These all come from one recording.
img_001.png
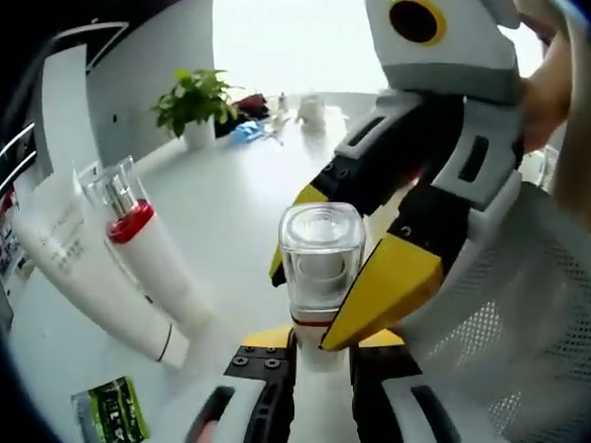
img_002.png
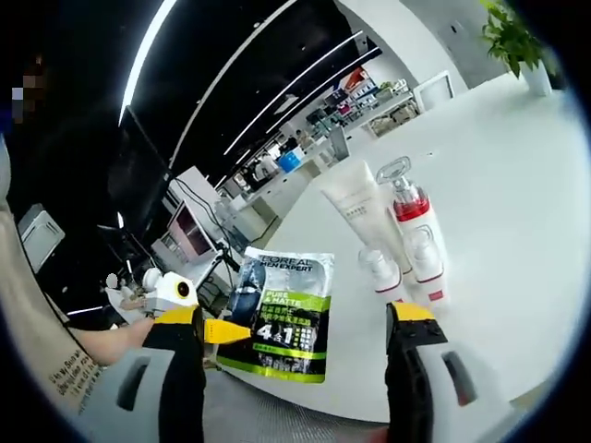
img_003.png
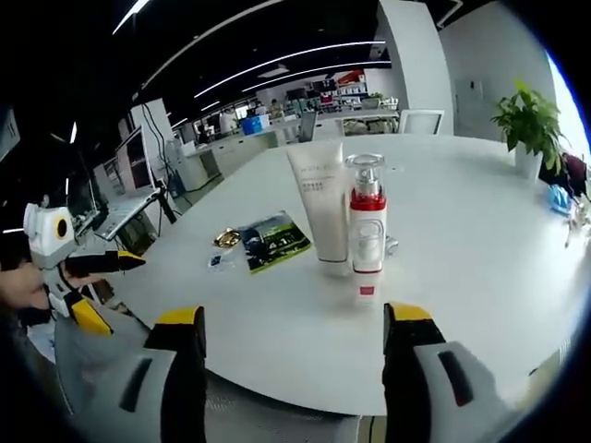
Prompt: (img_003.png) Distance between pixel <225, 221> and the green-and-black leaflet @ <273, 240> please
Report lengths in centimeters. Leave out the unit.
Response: 19.7

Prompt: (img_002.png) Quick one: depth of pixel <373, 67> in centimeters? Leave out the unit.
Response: 335.7

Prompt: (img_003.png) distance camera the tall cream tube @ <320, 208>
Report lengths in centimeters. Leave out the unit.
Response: 21.4

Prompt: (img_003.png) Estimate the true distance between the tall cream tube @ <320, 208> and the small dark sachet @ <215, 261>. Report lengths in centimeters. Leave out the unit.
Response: 26.0

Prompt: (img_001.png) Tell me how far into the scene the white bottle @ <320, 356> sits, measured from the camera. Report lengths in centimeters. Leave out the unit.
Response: 8.8

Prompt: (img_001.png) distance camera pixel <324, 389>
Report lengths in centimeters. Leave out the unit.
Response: 12.4

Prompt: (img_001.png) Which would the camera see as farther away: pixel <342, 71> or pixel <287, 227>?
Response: pixel <342, 71>

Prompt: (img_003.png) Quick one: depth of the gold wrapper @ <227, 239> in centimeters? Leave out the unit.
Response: 42.5

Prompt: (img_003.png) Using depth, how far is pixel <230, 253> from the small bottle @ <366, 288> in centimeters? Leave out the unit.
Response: 28.5

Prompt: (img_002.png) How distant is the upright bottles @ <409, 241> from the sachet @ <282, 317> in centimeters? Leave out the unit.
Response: 13.0

